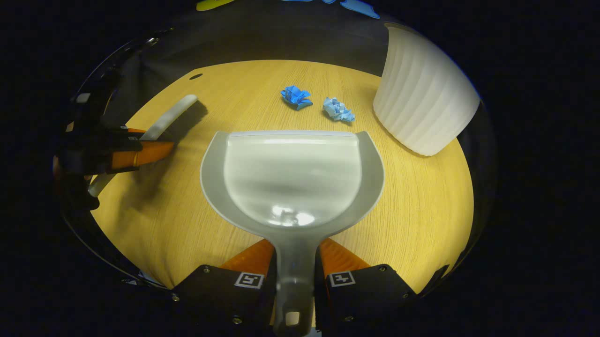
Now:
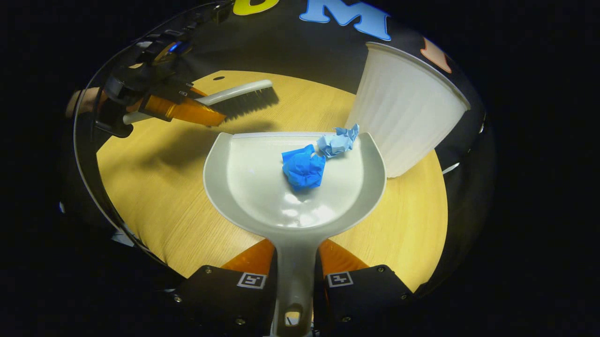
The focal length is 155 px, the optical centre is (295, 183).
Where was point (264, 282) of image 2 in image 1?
on the gripper
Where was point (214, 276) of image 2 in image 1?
on the gripper
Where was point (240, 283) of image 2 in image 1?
on the gripper
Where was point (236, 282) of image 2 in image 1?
on the gripper
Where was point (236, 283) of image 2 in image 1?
on the gripper
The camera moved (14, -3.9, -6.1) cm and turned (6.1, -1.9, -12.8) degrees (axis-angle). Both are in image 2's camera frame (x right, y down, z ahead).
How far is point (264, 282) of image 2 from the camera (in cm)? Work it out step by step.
Same point in image 1: it moves with the camera, so can't triangulate
Estimated depth: about 6.6 cm
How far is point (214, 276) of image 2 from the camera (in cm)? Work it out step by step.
Same point in image 1: it moves with the camera, so can't triangulate
Estimated depth: about 6.3 cm
